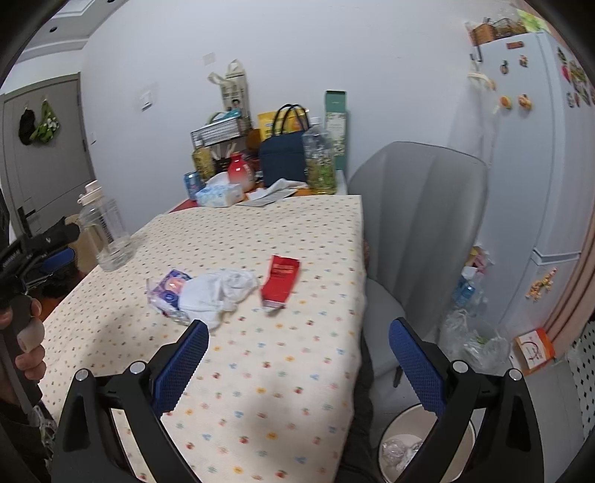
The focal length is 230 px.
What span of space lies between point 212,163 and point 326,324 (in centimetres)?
87.8

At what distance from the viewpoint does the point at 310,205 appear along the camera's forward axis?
1.911ft

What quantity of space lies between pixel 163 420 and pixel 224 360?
0.105 metres

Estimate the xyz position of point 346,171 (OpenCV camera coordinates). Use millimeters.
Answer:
(229, -391, 1012)

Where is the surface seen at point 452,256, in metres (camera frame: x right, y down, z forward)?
(0.309, 0.004, 0.379)

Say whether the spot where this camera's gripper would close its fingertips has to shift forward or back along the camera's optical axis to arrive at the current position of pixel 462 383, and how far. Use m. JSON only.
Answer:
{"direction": "back", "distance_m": 0.077}

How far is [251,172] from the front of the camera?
2.533 ft

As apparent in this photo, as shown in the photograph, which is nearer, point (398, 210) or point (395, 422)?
point (395, 422)

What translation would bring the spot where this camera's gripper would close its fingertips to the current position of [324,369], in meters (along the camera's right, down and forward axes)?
(0.026, 0.080, 0.081)

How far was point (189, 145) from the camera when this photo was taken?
105.2 cm

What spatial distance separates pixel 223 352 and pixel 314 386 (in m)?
0.112

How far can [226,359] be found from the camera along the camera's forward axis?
231 millimetres

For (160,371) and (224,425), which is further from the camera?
(224,425)

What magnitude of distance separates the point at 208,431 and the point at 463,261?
0.483m

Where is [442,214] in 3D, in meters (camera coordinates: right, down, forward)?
(0.344, -0.095, 0.458)

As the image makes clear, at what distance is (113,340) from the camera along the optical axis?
0.829ft

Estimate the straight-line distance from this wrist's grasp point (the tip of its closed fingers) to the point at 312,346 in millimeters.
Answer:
127

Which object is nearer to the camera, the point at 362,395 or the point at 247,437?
the point at 247,437

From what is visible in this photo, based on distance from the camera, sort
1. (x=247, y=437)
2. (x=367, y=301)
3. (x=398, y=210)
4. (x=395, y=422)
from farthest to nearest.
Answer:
(x=367, y=301)
(x=398, y=210)
(x=395, y=422)
(x=247, y=437)

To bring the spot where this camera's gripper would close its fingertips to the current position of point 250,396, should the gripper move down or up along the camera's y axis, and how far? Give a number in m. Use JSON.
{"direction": "down", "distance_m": 0.104}

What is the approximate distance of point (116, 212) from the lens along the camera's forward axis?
43.1 centimetres

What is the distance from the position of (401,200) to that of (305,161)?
0.322 m

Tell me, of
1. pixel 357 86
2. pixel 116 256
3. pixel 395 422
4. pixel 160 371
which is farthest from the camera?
pixel 357 86

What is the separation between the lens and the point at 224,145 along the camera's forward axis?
2.967 feet

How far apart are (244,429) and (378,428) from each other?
0.805 meters

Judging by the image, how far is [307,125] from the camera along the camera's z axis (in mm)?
722

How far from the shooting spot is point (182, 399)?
7.28 inches
